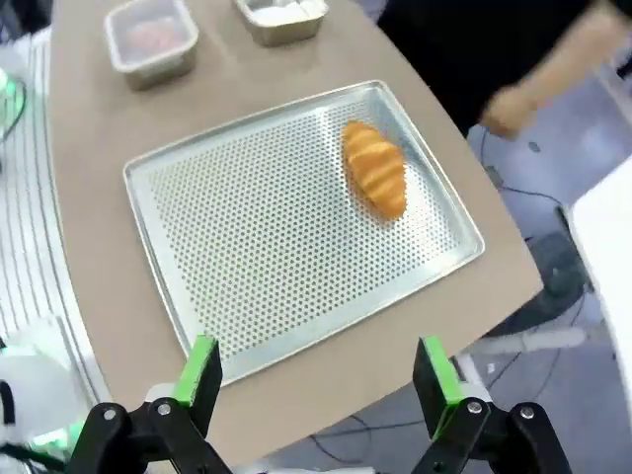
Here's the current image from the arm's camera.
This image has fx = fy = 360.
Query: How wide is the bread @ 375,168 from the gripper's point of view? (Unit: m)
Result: About 0.07 m
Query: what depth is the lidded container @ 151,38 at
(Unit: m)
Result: About 0.46 m
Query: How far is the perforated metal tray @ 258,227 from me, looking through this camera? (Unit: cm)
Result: About 43 cm
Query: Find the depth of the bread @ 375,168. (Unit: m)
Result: About 0.43 m
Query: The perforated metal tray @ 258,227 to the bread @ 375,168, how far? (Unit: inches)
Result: About 6 in
